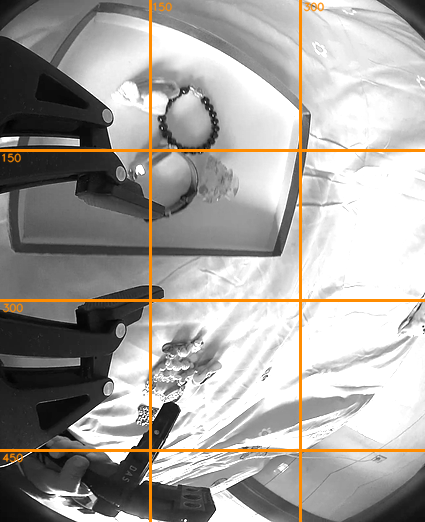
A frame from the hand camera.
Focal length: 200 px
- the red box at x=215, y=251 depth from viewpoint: 196 millimetres.
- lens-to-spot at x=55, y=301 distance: 129 millimetres.
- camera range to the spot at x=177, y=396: 241 millimetres.
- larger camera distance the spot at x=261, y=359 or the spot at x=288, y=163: The spot at x=261, y=359.
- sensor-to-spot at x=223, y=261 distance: 233 millimetres.
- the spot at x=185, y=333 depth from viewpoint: 228 millimetres.
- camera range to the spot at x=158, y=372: 210 millimetres.
